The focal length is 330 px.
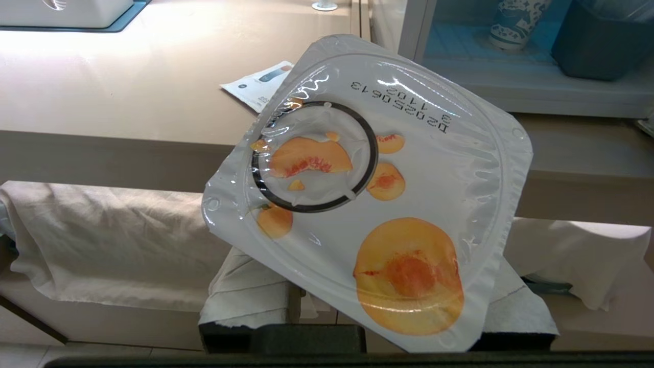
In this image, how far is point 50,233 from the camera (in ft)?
2.47

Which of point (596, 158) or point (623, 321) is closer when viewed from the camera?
point (596, 158)

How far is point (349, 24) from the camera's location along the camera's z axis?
67.1 cm

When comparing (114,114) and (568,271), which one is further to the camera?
(568,271)

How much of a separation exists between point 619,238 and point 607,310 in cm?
27.0

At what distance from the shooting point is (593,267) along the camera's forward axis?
0.69m

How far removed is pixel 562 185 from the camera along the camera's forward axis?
16.29 inches

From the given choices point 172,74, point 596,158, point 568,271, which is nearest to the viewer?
point 596,158

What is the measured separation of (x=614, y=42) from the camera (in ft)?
1.29

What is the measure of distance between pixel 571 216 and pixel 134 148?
0.59 meters

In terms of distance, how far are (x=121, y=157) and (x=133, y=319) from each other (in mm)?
644

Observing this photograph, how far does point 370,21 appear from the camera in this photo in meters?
0.65

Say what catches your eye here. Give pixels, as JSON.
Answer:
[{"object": "cup", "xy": [368, 184]}]

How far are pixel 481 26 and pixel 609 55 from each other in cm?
18.7

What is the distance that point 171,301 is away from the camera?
2.524 ft

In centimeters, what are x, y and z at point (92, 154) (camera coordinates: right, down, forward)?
(-30.4, -3.9, 42.4)

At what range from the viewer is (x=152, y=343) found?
102.3 centimetres

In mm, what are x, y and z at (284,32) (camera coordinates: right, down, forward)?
(-84, -291, 634)
